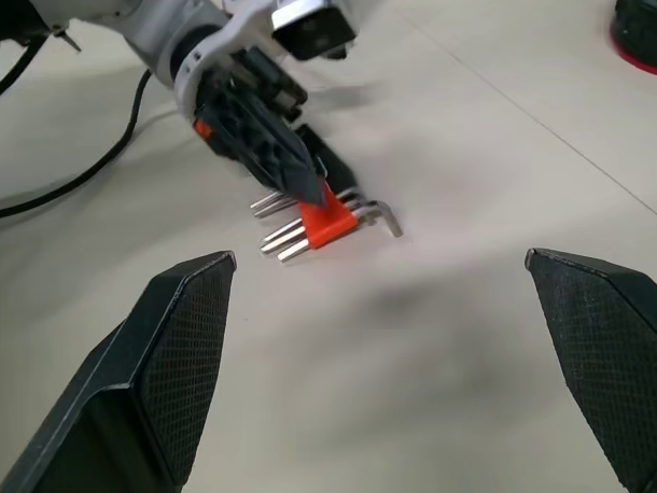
[INFO] sensor-to-metal keys at pixel (283, 238) distance: 0.251 metres.
[INFO] straight-line distance the metal keys at pixel (283, 238) to point (419, 268): 0.080 metres.
[INFO] the hex key holder at pixel (327, 221) z distance from camera: 0.245 metres.
[INFO] point (419, 268) distance from viewpoint: 0.238 metres.
[INFO] the hex key holder at pixel (327, 221) to point (574, 262) dist: 0.168 metres.
[INFO] closer one (point (154, 29), point (543, 131)): Point (154, 29).
[INFO] point (605, 178) camera range: 0.285 metres.
